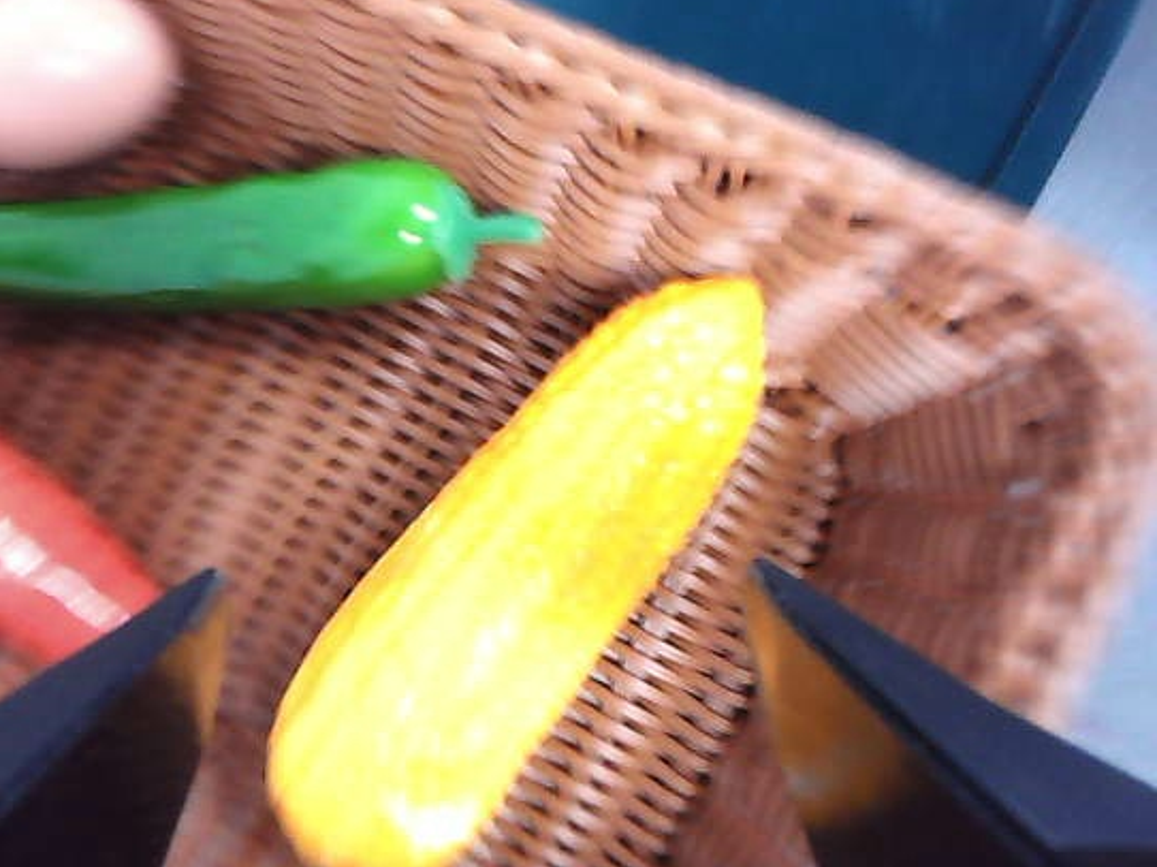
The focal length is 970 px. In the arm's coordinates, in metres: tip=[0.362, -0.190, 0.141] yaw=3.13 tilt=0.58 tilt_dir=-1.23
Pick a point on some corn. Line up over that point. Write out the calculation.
Corn: at (526, 571)
Going straight down, the gripper lands at: (568, 572)
Offset right in the picture ≈ -0.008 m
Offset up in the picture ≈ 0.000 m
Picture right, in the arm's axes = (cos(yaw), sin(yaw)) = (cos(3.13), sin(3.13)) = (-1.000, 0.012)
Picture up, in the arm's axes = (-sin(yaw), cos(yaw)) = (-0.012, -1.000)
Move = offset right · picture right + offset up · picture up = -0.008 · (-1.000, 0.012) + 0.000 · (-0.012, -1.000) = (0.008, 0.000) m
Target = tip + move = (0.362, -0.190) + (0.008, 0.000) = (0.370, -0.190) m
Distance to move = √(0.008² + 0.000²) = 0.008 m
Lined up before moving (within 0.02 m)? 0.008 < 0.02, so yes
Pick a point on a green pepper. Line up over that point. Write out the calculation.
Green pepper: at (195, 240)
Going straight down, the gripper lands at: (568, 572)
Offset right in the picture ≈ -0.085 m
Offset up in the picture ≈ 0.074 m
Picture right, in the arm's axes = (cos(yaw), sin(yaw)) = (cos(3.13), sin(3.13)) = (-1.000, 0.012)
Picture up, in the arm's axes = (-sin(yaw), cos(yaw)) = (-0.012, -1.000)
Move = offset right · picture right + offset up · picture up = -0.085 · (-1.000, 0.012) + 0.074 · (-0.012, -1.000) = (0.084, -0.075) m
Target = tip + move = (0.362, -0.190) + (0.084, -0.075) = (0.446, -0.265) m
Distance to move = √(0.084² + (-0.075)²) = 0.113 m
Lined up before moving (within 0.02 m)? 0.113 ≥ 0.02, so no
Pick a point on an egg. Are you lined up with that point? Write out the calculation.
Egg: at (45, 67)
Going straight down, the gripper lands at: (568, 572)
Offset right in the picture ≈ -0.117 m
Offset up in the picture ≈ 0.113 m
Picture right, in the arm's axes = (cos(yaw), sin(yaw)) = (cos(3.13), sin(3.13)) = (-1.000, 0.012)
Picture up, in the arm's axes = (-sin(yaw), cos(yaw)) = (-0.012, -1.000)
Move = offset right · picture right + offset up · picture up = -0.117 · (-1.000, 0.012) + 0.113 · (-0.012, -1.000) = (0.116, -0.114) m
Target = tip + move = (0.362, -0.190) + (0.116, -0.114) = (0.478, -0.304) m
Distance to move = √(0.116² + (-0.114)²) = 0.163 m
Lined up (within 0.02 m)? 0.163 ≥ 0.02, so no
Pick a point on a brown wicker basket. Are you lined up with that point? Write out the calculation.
Brown wicker basket: at (901, 336)
Going straight down, the gripper lands at: (568, 572)
Offset right in the picture ≈ 0.065 m
Offset up in the picture ≈ 0.046 m
Picture right, in the arm's axes = (cos(yaw), sin(yaw)) = (cos(3.13), sin(3.13)) = (-1.000, 0.012)
Picture up, in the arm's axes = (-sin(yaw), cos(yaw)) = (-0.012, -1.000)
Move = offset right · picture right + offset up · picture up = 0.065 · (-1.000, 0.012) + 0.046 · (-0.012, -1.000) = (-0.066, -0.045) m
Target = tip + move = (0.362, -0.190) + (-0.066, -0.045) = (0.296, -0.235) m
Distance to move = √((-0.066)² + (-0.045)²) = 0.080 m
Lined up (within 0.02 m)? 0.080 ≥ 0.02, so no
